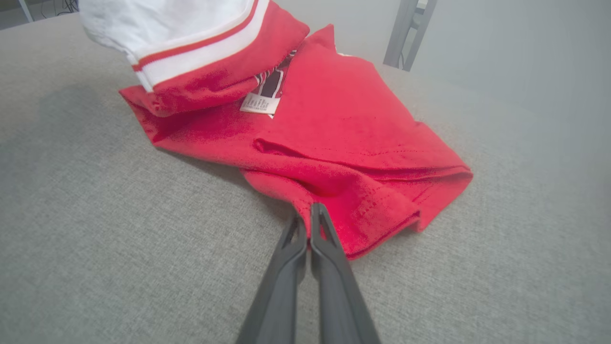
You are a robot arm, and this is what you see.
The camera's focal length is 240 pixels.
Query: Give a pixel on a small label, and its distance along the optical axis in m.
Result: x=259, y=103, 0.184 m
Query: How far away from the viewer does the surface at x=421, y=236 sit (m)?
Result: 0.136
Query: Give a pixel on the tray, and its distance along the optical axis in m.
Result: not found
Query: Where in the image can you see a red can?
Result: red can not visible
